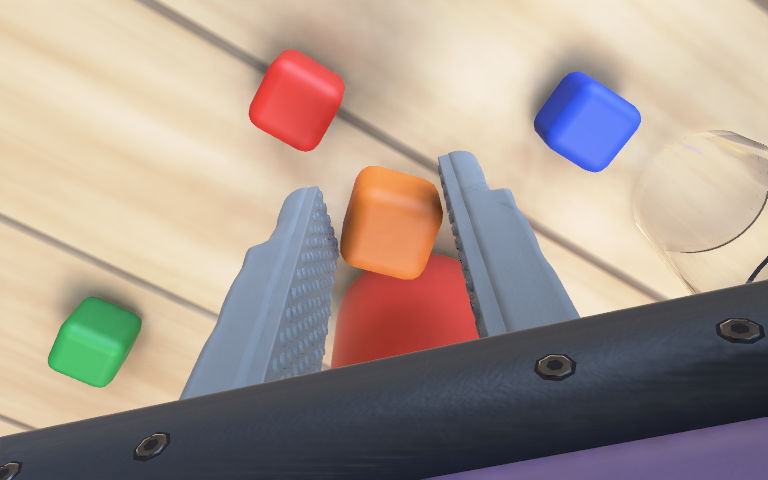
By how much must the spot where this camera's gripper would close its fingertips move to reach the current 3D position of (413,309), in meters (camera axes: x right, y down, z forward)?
(0.011, 0.038, 0.037)

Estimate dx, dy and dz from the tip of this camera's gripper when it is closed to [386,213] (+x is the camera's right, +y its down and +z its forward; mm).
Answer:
(0, 4, -16)

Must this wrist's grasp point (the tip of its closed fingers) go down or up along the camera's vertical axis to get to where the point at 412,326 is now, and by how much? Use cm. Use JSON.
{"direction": "down", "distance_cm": 4.3}

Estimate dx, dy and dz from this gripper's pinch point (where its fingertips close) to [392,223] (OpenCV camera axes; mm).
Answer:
(2, 6, -15)

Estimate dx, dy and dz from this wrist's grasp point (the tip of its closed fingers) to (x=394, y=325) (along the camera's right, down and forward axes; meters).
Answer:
(0.003, 0.043, 0.031)

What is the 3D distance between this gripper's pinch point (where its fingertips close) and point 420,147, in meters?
0.069

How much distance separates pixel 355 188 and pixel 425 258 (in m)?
0.030

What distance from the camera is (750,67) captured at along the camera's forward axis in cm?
23.2

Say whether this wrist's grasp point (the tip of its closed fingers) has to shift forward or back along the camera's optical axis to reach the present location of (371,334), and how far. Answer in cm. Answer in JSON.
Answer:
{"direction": "forward", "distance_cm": 3.3}

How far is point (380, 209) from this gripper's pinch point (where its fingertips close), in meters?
0.017

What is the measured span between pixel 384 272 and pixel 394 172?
0.032 meters

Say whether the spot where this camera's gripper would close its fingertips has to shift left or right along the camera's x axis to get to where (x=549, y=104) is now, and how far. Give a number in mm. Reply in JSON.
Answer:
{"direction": "right", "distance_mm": 64}

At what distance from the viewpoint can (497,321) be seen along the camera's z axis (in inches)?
3.80

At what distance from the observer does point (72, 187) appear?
255 millimetres

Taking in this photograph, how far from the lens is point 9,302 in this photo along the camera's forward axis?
282 mm

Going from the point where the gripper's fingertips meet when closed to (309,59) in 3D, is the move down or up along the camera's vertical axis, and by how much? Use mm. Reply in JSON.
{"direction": "up", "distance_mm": 58}

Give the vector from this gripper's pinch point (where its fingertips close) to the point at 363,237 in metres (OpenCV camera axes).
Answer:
(-0.007, 0.011, -0.013)

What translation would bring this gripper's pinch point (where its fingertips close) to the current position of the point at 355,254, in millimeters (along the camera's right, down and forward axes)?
(-9, 16, -10)

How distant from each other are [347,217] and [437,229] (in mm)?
28

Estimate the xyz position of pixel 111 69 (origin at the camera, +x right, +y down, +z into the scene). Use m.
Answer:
(-0.109, -0.068, 0.232)
